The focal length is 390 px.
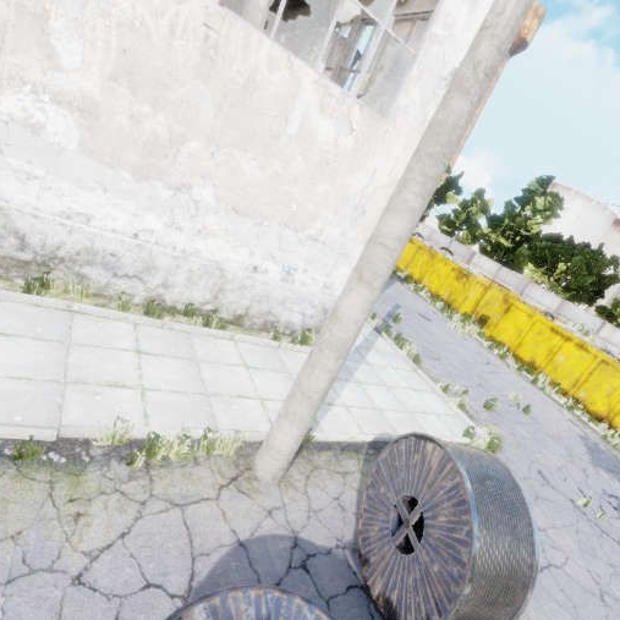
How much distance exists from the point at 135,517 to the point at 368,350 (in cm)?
849

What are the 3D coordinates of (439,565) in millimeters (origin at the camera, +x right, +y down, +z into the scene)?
(1290, 2543, 3603)

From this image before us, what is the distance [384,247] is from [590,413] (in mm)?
17779

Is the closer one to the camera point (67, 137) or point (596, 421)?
point (67, 137)

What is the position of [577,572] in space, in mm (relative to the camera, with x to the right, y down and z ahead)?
(4804, 4714, 6312)

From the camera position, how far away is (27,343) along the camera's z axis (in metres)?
6.03

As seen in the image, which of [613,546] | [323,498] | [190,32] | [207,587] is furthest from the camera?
[613,546]

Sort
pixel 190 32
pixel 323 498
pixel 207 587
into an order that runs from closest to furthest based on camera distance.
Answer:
pixel 207 587 < pixel 323 498 < pixel 190 32

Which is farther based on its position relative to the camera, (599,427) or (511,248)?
(511,248)

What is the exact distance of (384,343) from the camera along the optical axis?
13047 mm

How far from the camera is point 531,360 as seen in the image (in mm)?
19116

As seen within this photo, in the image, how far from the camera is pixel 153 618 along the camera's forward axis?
11.2 ft

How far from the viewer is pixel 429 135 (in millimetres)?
4012

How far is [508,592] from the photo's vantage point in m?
3.44

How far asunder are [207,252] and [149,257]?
1082 millimetres

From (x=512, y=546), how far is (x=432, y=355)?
10590 millimetres

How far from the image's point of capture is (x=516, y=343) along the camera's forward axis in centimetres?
1994

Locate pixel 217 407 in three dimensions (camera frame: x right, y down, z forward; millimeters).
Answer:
(-1505, 1626, 6429)

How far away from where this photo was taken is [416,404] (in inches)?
385

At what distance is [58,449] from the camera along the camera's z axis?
4612 mm

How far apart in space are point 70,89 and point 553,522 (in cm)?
1156

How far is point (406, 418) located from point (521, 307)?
581 inches

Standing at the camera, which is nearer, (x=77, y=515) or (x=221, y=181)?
(x=77, y=515)
